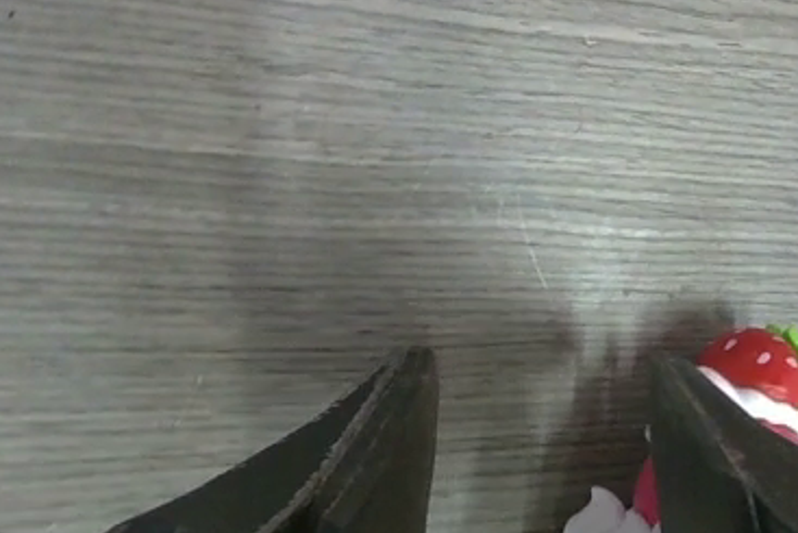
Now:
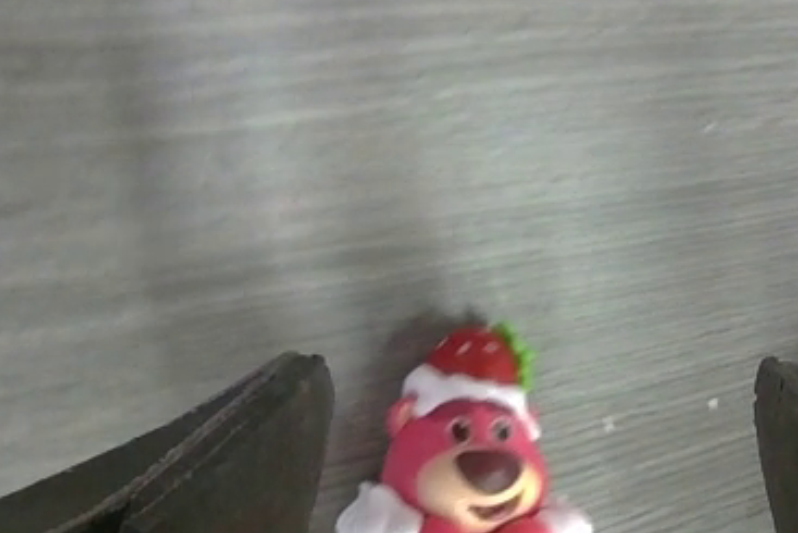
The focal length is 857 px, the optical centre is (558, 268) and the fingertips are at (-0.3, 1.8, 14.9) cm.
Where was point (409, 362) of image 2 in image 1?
[658, 343]
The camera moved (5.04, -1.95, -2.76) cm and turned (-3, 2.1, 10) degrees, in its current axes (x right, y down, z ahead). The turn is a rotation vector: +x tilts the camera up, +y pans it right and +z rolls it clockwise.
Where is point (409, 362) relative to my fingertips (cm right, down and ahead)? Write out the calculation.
In image 1: (658, 343)
Lens distortion: small
Without the rotation = (658, 343) rotated by (3, -2.1, -10) degrees = (634, 282)
Disparity in x = 634 - 409 = 225 px
Pixels from centre = 634 - 558 = 76 px
Depth = (focal length * move right - pixels from centre * move ahead) / disparity = (857 * 5.04 - 76 * (-2.76)) / 225 = (4319.28 - (-209.76)) / 225 = 4529.04 / 225 = 20.1 cm
Right of the camera = (x - centre x) * depth / focal length = (409 - 558) * 20.1 / 857 = -3.5 cm
Down from the camera = (y - centre y) * depth / focal length = (362 - 268) * 20.1 / 857 = 2.2 cm
Offset = (right, down, depth) - fingertips = (-3.5, 2.2, 20.1) - (-0.3, 1.8, 14.9) = (-3.2, 0.4, 5.2) cm
If I closed now, would that point be between the fingertips? no
